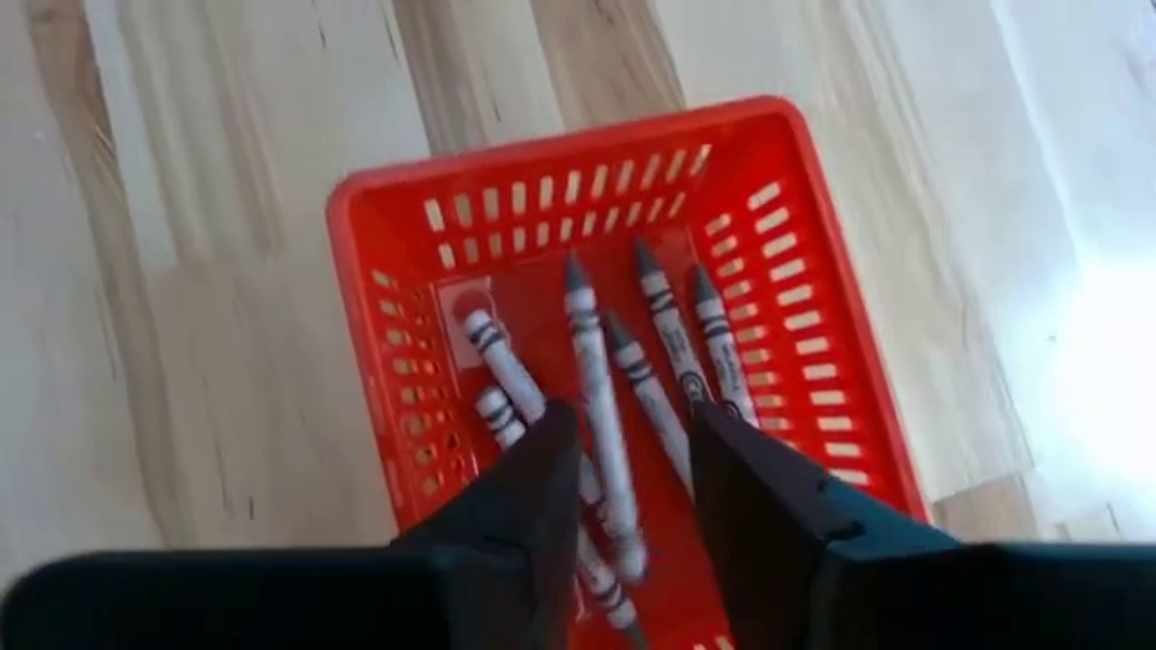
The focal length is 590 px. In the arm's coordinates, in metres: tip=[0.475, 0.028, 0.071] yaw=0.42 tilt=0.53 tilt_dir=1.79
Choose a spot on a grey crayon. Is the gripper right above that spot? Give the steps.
Grey crayon: pixel (633, 362)
Where the gripper would land: (600, 425)
Gap right in the picture ≈ 0.011 m
Gap up in the picture ≈ 0.019 m
Picture right, in the arm's axes = (cos(yaw), sin(yaw)) = (cos(0.42), sin(0.42)) = (0.913, 0.408)
Picture up, in the arm's axes = (-sin(yaw), cos(yaw)) = (-0.408, 0.913)
Move = gap right × picture right + gap up × picture up = 0.011 × (0.913, 0.408) + 0.019 × (-0.408, 0.913) = (0.002, 0.022) m
New position = tip + move = (0.475, 0.028) + (0.002, 0.022) = (0.477, 0.050) m
Distance to move = √(0.002² + 0.022²) = 0.022 m
Lined up (within 0.02 m)? 0.022 ≥ 0.02, so no
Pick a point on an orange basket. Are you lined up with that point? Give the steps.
Orange basket: pixel (696, 181)
Where the gripper would land: (600, 425)
Gap right in the picture ≈ 0.025 m
Gap up in the picture ≈ 0.069 m
Picture right, in the arm's axes = (cos(yaw), sin(yaw)) = (cos(0.42), sin(0.42)) = (0.913, 0.408)
Picture up, in the arm's axes = (-sin(yaw), cos(yaw)) = (-0.408, 0.913)
Move = gap right × picture right + gap up × picture up = 0.025 × (0.913, 0.408) + 0.069 × (-0.408, 0.913) = (-0.005, 0.073) m
New position = tip + move = (0.475, 0.028) + (-0.005, 0.073) = (0.470, 0.101) m
Distance to move = √((-0.005)² + 0.073²) = 0.073 m
Lined up (within 0.02 m)? 0.073 ≥ 0.02, so no
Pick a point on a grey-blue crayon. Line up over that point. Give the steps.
Grey-blue crayon: pixel (708, 304)
Where the gripper would land: (600, 425)
Gap right in the picture ≈ 0.035 m
Gap up in the picture ≈ 0.038 m
Picture right, in the arm's axes = (cos(yaw), sin(yaw)) = (cos(0.42), sin(0.42)) = (0.913, 0.408)
Picture up, in the arm's axes = (-sin(yaw), cos(yaw)) = (-0.408, 0.913)
Move = gap right × picture right + gap up × picture up = 0.035 × (0.913, 0.408) + 0.038 × (-0.408, 0.913) = (0.016, 0.049) m
New position = tip + move = (0.475, 0.028) + (0.016, 0.049) = (0.491, 0.077) m
Distance to move = √(0.016² + 0.049²) = 0.052 m
Lined up before the move (within 0.02 m)? 0.052 ≥ 0.02, so no
